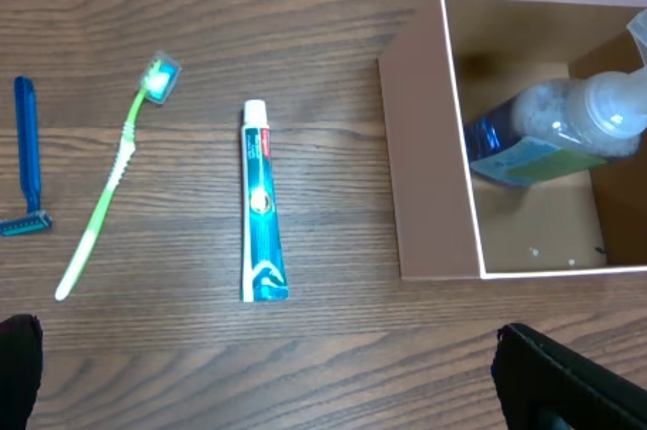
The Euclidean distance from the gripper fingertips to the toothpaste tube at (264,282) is 230 millimeters.
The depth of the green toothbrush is 344 millimeters.
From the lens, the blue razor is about 306 millimeters away.
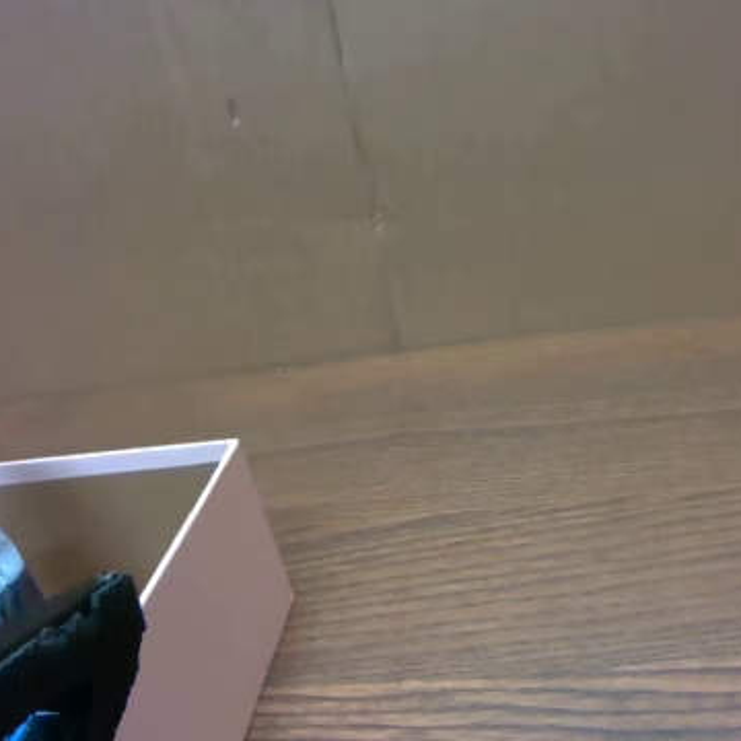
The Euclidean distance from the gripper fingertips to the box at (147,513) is 297 millimeters.
